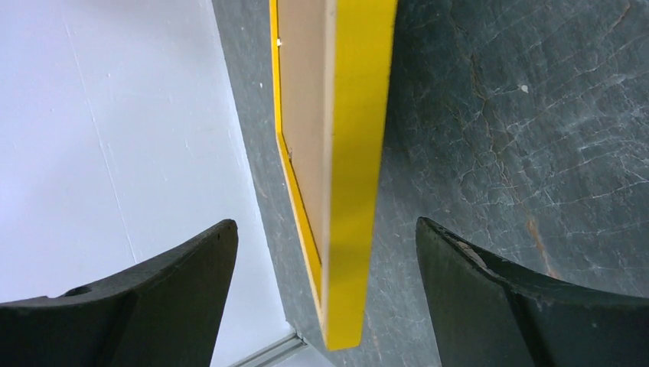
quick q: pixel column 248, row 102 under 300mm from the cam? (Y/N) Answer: N
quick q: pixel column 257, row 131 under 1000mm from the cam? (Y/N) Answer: Y
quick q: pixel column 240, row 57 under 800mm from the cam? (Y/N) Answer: Y
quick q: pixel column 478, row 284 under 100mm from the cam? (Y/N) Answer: Y
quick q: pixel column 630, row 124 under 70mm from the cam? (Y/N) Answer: N
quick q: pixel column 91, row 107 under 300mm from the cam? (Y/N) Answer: N
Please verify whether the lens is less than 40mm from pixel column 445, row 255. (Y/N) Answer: N
